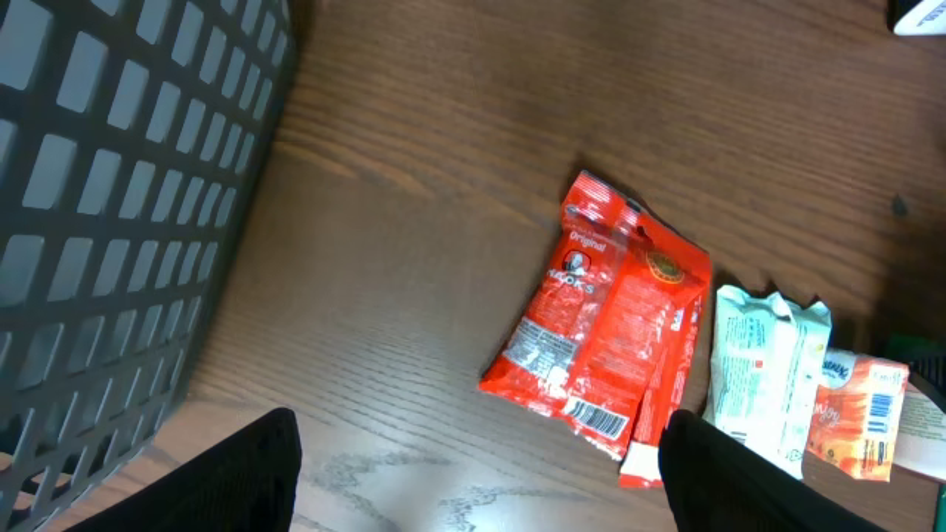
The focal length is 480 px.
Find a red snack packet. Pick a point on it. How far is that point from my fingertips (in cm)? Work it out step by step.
Where the fingertips would meet: pixel (471, 436), depth ≈ 9.5 cm
Red snack packet: pixel (628, 272), depth ≈ 31.0 cm
Ahead = object depth - fingertip depth = 31.0 - 9.5 = 21.5 cm
Right of the fingertips ≈ 9.9 cm
Down from the fingertips ≈ -3.0 cm
Total distance = √(ahead² + right² + down²) = √(21.5² + 9.9² + (-3.0)²) = 23.9 cm
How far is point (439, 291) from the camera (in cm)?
34.9
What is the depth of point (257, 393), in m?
0.351
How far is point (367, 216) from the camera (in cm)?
35.0
